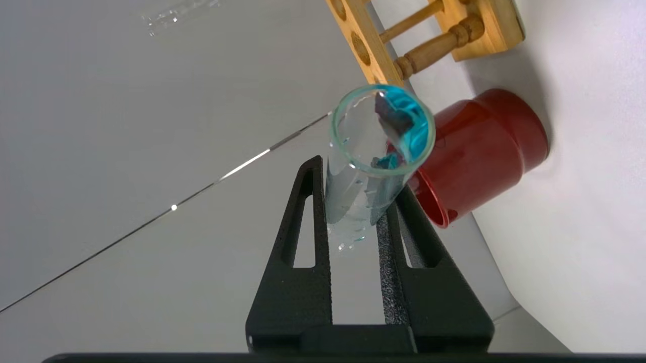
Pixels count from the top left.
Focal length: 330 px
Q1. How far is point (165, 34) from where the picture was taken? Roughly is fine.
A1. 37 centimetres.

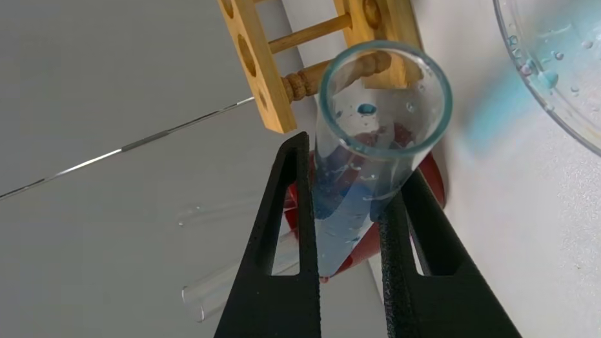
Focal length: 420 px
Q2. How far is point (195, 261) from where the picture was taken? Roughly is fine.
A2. 45 centimetres.

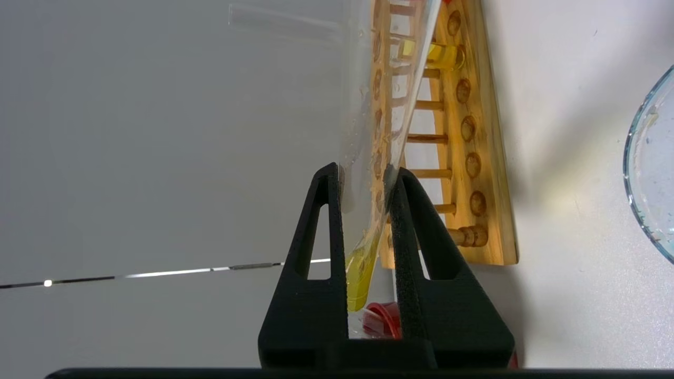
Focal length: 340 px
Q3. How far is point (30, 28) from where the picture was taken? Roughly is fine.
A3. 37 centimetres.

